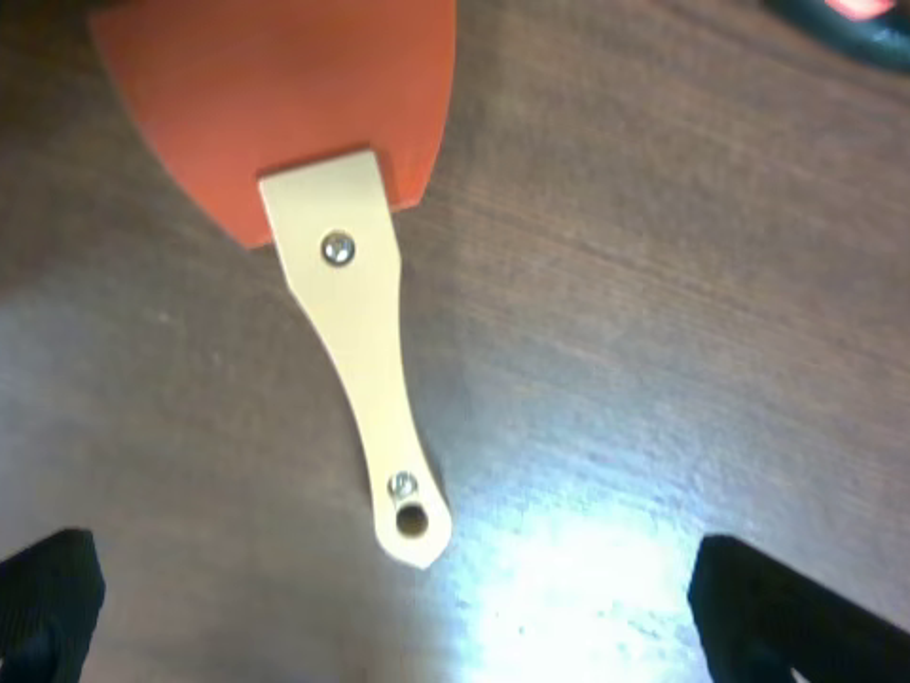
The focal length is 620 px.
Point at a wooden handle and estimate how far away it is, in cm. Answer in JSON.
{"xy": [327, 198], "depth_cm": 17.2}
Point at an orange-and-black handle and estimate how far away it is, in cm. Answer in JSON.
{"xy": [869, 29], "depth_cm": 16.9}
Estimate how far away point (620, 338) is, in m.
0.200
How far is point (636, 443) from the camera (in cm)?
20.8
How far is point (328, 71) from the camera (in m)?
0.169
